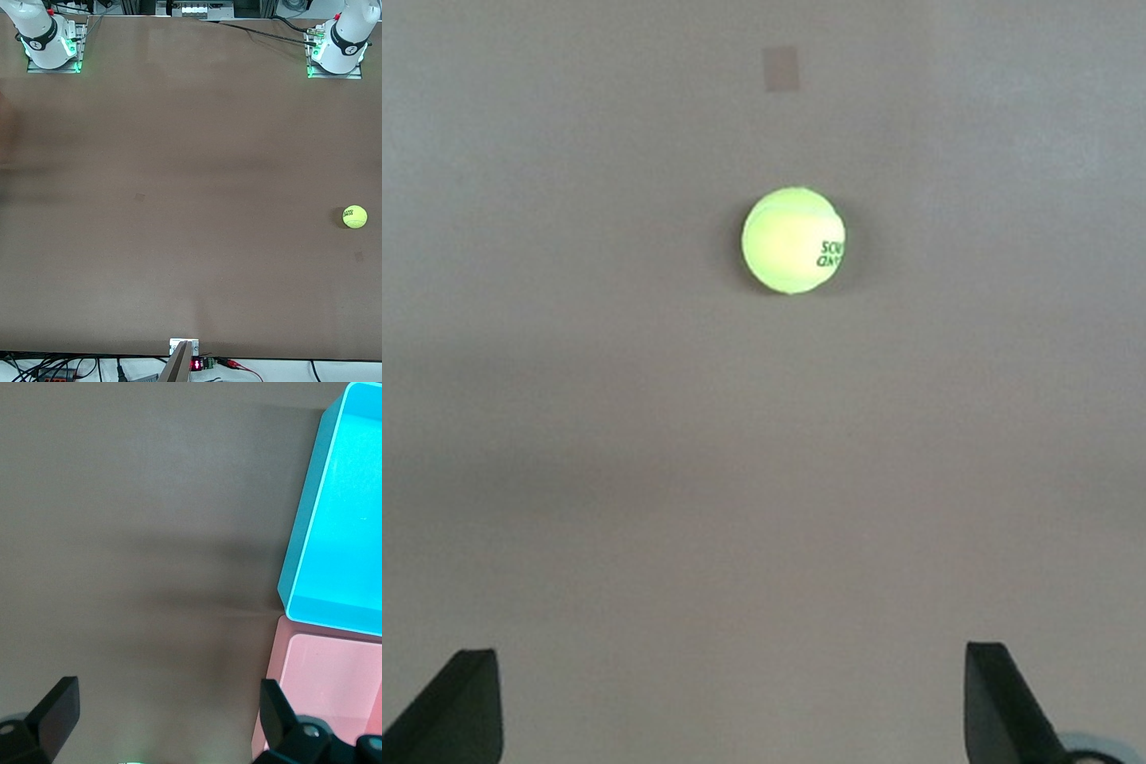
Could you estimate how far the ball @ column 793, row 242 is from the camera?
Answer: about 50.0 cm
how far is it the ball @ column 793, row 242 to the point at column 1077, row 281
Answer: about 21.7 cm
In this picture, how far from the camera is the point at column 952, row 592?
Answer: about 60.9 cm
camera to the point at column 1077, row 281 distance pls
Answer: about 56.0 cm
What depth would a depth sensor at the camera report for the point at column 553, row 669?
Answer: about 62.7 cm
From where this photo was taken, how far away is the point at column 998, row 39?
Answer: about 52.7 cm
Estimate the real-world distance between the point at column 553, row 669 and the point at column 982, row 212.
Answer: about 47.8 cm
